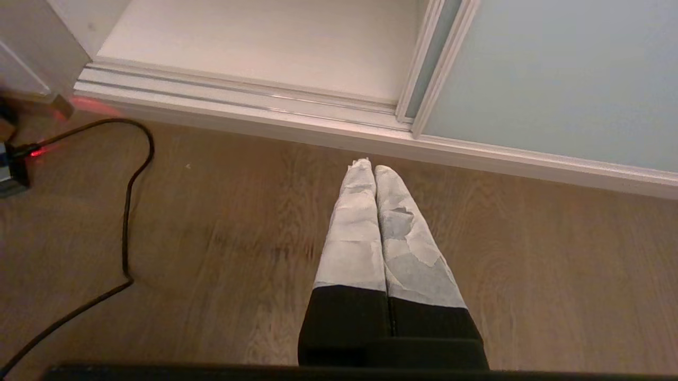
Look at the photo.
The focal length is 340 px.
**Question:** Which is more close to camera, the surface at (473, 151) or the surface at (559, 26)?
**Answer:** The surface at (559, 26)

**Question:** Find which of the surface at (26, 146) and the surface at (643, 196) lies farther from the camera.
**Answer:** The surface at (643, 196)

**Question:** Find the depth of the surface at (141, 42).
**Answer:** 0.84m

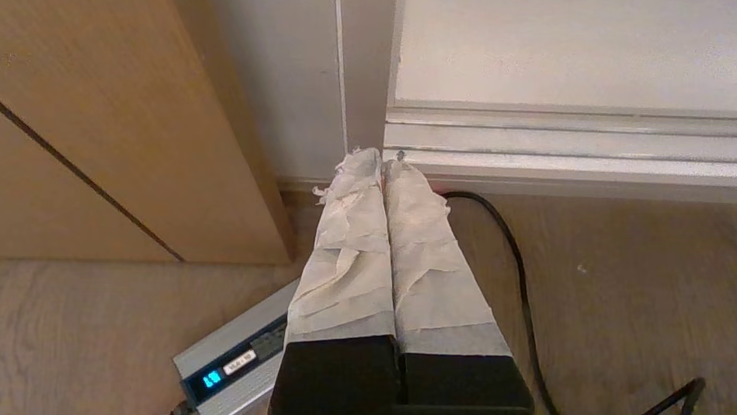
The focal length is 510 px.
**Question:** Which is more close to camera, the surface at (584, 75) or the lit display at (231, 375)?
**Answer:** The lit display at (231, 375)

**Question:** Find which of the surface at (133, 100) and the surface at (591, 382) lies farther from the camera.
**Answer:** The surface at (591, 382)

**Question:** Find the depth of the surface at (267, 278).
**Answer:** 0.72m

